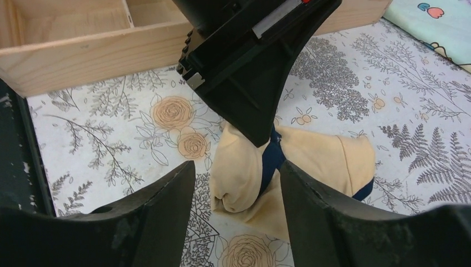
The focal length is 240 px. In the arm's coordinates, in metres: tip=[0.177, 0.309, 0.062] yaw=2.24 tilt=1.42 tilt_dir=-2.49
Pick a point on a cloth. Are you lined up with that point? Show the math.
Cloth: at (311, 161)
Going straight down, the gripper lands at: (233, 179)
Gap right in the image ≈ 0.068 m
Gap up in the image ≈ 0.026 m
Image right, in the arm's axes = (cos(yaw), sin(yaw)) = (cos(2.24), sin(2.24)) = (-0.620, 0.784)
Image up, in the arm's axes = (-sin(yaw), cos(yaw)) = (-0.784, -0.620)
Move = gap right × image right + gap up × image up = 0.068 × (-0.620, 0.784) + 0.026 × (-0.784, -0.620) = (-0.063, 0.037) m
New position = tip + move = (0.177, 0.309) + (-0.063, 0.037) = (0.114, 0.346) m
Length of the move = √((-0.063)² + 0.037²) = 0.073 m
Lined up (within 0.02 m)? 0.073 ≥ 0.02, so no
